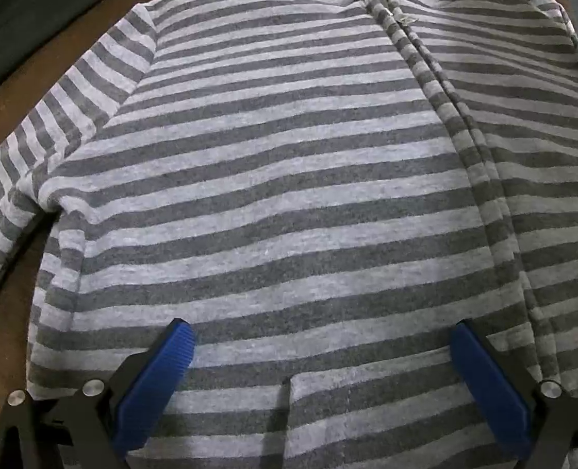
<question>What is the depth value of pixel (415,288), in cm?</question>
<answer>Its depth is about 10.8 cm.</answer>
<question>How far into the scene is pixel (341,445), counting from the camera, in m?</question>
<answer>Close to 0.086 m.</answer>
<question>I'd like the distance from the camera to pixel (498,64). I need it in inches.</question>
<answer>Around 6.0 in.</answer>
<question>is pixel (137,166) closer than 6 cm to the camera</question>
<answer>no</answer>
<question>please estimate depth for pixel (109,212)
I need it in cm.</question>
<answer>Estimated at 13.3 cm.</answer>
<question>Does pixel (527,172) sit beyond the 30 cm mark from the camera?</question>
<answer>no</answer>
